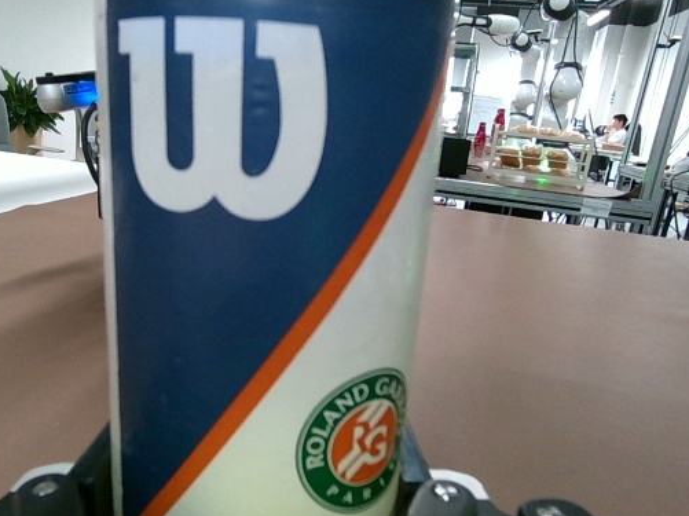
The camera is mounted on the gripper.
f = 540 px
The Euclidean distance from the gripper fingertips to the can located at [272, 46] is 13.0 centimeters.
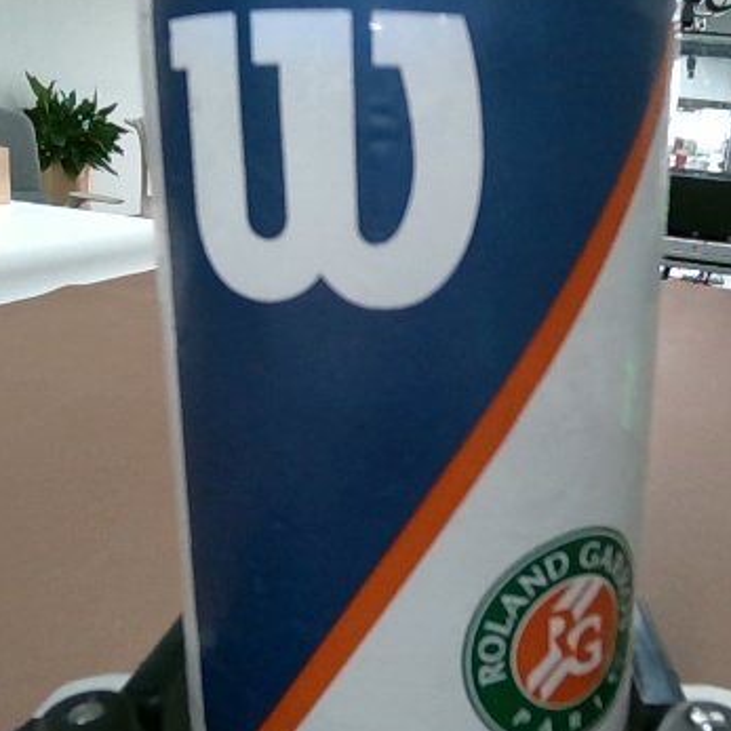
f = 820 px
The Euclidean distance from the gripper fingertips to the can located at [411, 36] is 12.8 centimeters.
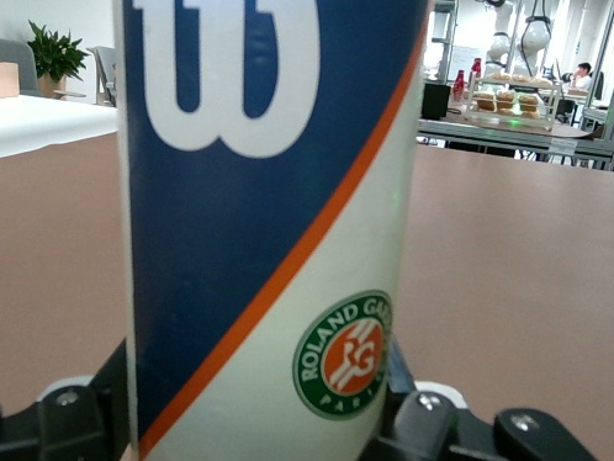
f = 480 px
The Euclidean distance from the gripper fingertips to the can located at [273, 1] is 13.1 centimeters.
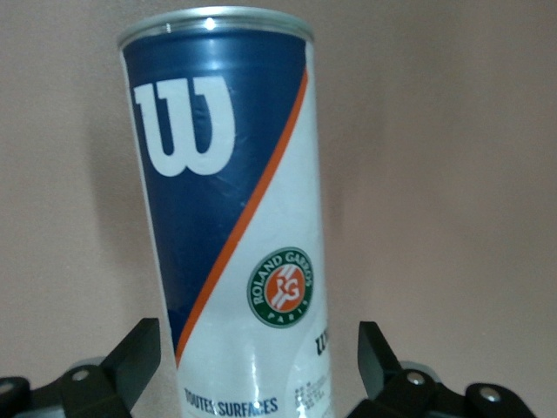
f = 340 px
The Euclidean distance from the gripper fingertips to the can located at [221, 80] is 12.0 centimeters.
